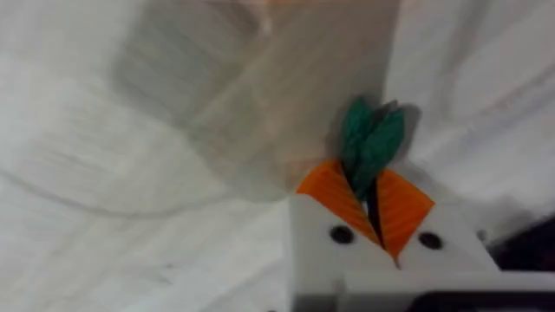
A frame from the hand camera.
Query: Does the vegetable located at (371, 142) lie beyond 100 millimetres of the camera? (yes/no)
Result: Yes.
Query: What is the depth value of point (151, 159)? Tell me briefly.
Result: About 181 millimetres from the camera.
Query: Find the depth of point (205, 148). Tell me briefly.
Result: Somewhere near 180 millimetres.
Query: What is the distance between the camera and point (76, 278)? Answer in a sentence.
Result: I'd say 242 millimetres.
Query: The vegetable located at (371, 142) and point (397, 59): distance? Tell me briefly.
Result: 44 millimetres
